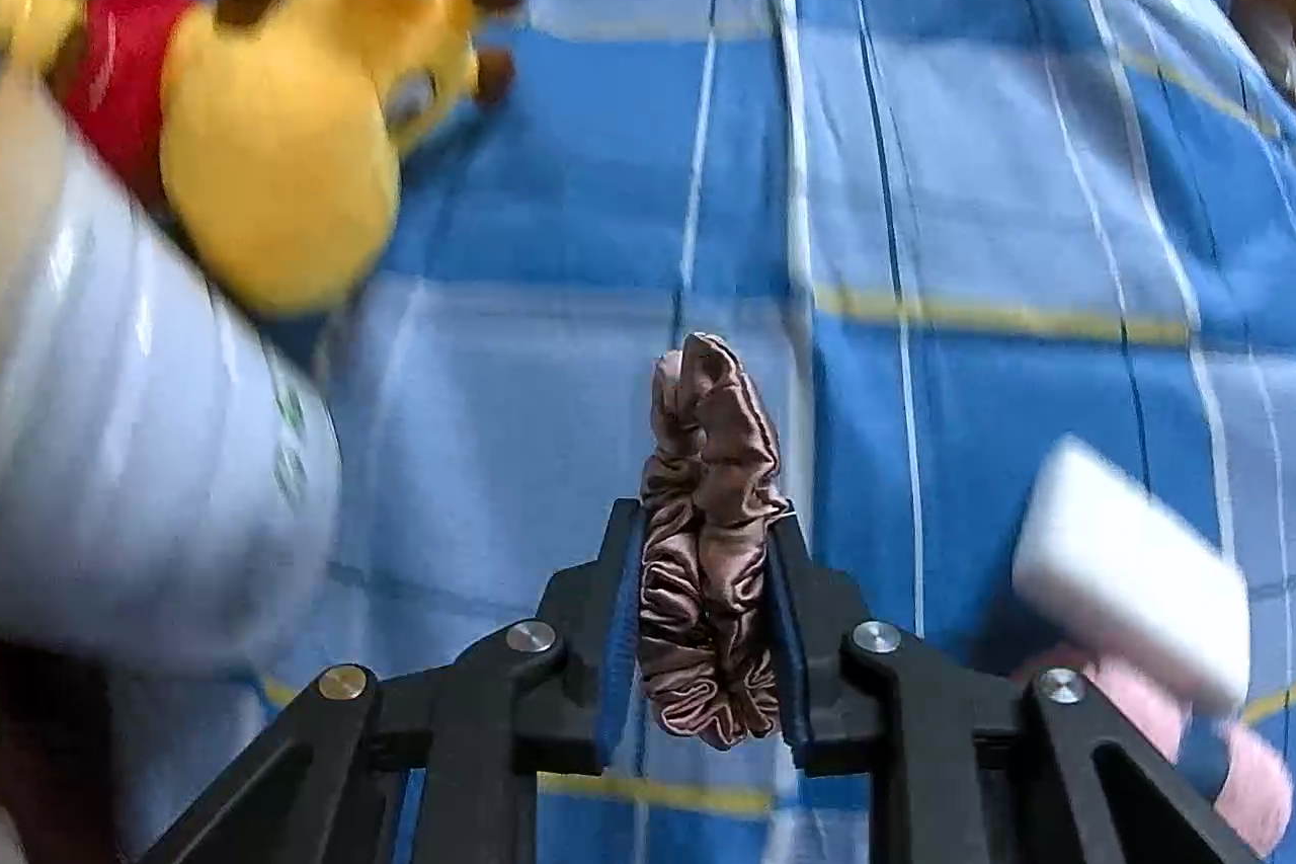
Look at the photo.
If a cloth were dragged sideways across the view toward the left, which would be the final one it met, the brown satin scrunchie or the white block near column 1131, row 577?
the brown satin scrunchie

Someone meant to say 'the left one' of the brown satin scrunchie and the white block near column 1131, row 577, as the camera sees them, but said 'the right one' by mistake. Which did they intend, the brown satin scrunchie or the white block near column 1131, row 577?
the brown satin scrunchie

